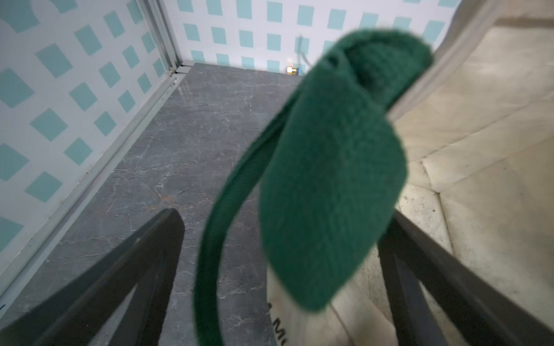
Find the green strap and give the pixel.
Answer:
[326,186]

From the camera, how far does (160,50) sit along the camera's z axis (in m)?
0.417

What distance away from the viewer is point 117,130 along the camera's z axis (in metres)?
0.365

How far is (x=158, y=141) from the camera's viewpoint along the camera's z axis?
35.3 cm

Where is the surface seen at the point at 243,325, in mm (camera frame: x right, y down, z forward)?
(-30, 144, 194)

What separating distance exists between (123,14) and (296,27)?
1.037 feet

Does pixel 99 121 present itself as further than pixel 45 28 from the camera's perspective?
Yes

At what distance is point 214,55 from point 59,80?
27.6cm

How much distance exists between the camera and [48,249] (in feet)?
0.766

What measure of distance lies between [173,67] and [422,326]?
0.546 meters

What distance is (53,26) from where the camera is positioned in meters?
0.253

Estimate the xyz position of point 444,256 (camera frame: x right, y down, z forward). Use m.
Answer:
(0.058, 0.027, 0.066)

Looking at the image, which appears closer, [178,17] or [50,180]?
[50,180]

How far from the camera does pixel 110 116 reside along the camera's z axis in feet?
1.147

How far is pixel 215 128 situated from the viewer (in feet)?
1.222

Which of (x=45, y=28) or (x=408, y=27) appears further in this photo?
(x=408, y=27)

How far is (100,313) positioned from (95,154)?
0.388 meters

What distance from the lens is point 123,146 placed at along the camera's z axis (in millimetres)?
357
